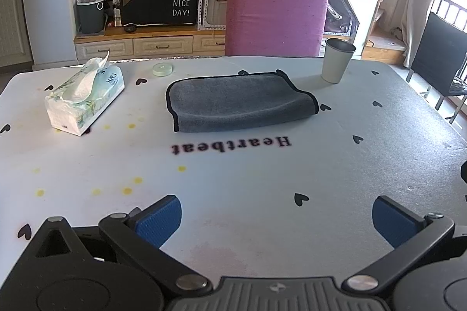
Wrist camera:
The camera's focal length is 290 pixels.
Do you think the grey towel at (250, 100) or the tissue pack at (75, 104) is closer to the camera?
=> The tissue pack
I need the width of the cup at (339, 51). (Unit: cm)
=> About 6.4 centimeters
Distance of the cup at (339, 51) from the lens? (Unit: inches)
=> About 27.0 inches
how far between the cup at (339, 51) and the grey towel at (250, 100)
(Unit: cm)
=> About 25.9 centimeters
